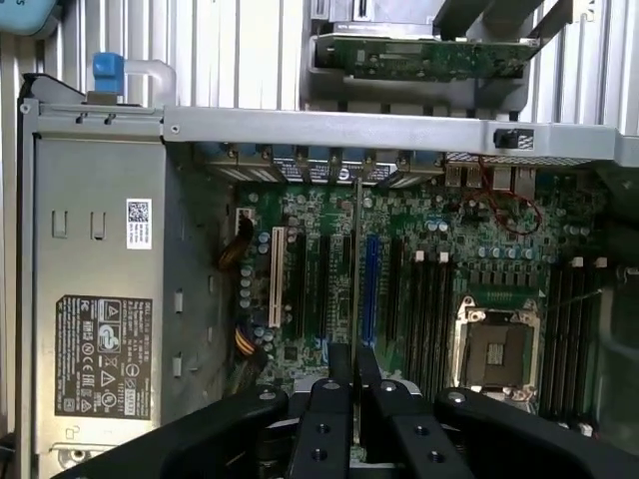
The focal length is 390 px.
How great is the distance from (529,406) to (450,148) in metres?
0.278

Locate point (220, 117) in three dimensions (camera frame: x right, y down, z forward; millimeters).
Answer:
(-48, -62, 191)

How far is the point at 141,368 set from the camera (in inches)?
8.04

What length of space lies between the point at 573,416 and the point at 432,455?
0.365 m

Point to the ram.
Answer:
[356,259]

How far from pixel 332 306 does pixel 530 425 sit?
0.265 m

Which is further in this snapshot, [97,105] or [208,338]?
[208,338]

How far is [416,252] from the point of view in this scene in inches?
12.94

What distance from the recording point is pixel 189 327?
24.8 cm

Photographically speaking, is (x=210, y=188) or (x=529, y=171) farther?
(x=529, y=171)

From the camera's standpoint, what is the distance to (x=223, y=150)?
231 millimetres

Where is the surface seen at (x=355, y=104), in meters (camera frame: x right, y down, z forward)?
(0.034, -0.128, 0.358)

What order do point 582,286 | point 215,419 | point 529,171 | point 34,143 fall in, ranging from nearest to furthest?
1. point 215,419
2. point 34,143
3. point 529,171
4. point 582,286

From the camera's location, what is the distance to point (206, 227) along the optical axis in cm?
27.3

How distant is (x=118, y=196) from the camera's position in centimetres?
19.8

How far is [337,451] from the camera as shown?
0.076 metres

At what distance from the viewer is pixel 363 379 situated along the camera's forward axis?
115 millimetres

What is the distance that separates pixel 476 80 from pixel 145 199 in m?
0.304
